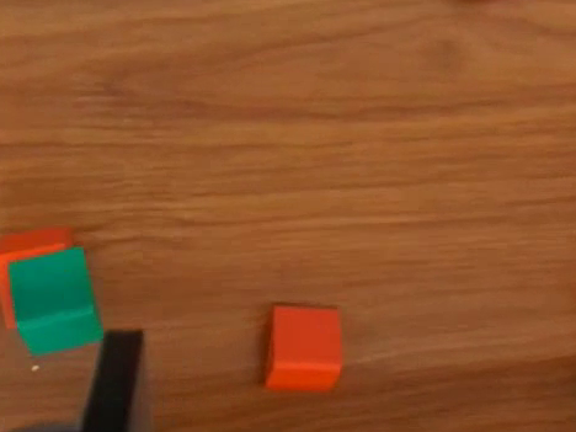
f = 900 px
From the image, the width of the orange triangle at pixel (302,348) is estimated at 3 cm.
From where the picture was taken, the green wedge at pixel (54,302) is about 34 cm away.
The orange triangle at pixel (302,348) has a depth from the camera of 38 cm.
